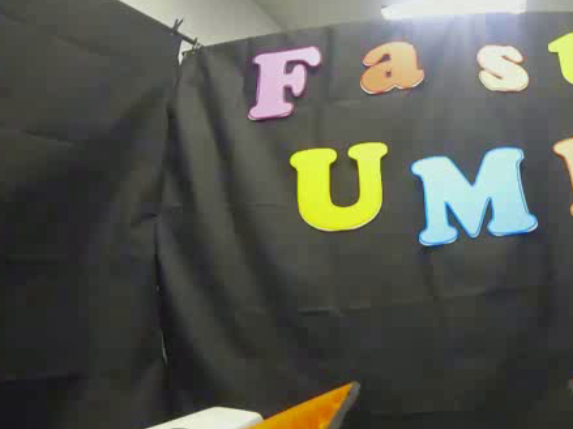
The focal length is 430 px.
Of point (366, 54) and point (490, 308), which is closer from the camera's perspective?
point (490, 308)

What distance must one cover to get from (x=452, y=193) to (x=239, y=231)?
2.402 ft

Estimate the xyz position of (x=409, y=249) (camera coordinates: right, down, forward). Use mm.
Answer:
(372, 125, 1268)

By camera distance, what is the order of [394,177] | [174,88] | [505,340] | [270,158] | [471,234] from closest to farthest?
1. [505,340]
2. [471,234]
3. [394,177]
4. [270,158]
5. [174,88]

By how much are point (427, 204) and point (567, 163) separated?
19.74 inches

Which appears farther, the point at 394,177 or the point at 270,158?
the point at 270,158

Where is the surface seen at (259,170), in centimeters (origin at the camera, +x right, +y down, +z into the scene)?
(-10.4, -17.7, 154.6)

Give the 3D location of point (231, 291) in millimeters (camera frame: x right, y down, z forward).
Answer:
(-197, 284, 1416)

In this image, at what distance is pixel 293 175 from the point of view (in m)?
1.515

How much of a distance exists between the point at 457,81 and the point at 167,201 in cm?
120.2

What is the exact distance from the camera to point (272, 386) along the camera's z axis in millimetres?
1280

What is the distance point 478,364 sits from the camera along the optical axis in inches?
42.31

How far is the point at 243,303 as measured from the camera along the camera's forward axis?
54.94 inches

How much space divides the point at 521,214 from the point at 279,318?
857 mm

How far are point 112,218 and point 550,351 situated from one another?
1487 millimetres

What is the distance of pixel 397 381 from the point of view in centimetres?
114.7

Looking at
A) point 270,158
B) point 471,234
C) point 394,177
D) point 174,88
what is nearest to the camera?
point 471,234

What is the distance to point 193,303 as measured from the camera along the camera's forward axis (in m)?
1.430

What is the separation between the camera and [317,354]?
49.69 inches

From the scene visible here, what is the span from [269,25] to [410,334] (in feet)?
12.104

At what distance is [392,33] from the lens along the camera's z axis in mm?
1624

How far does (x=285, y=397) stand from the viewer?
125.7 cm

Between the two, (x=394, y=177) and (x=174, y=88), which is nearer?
(x=394, y=177)
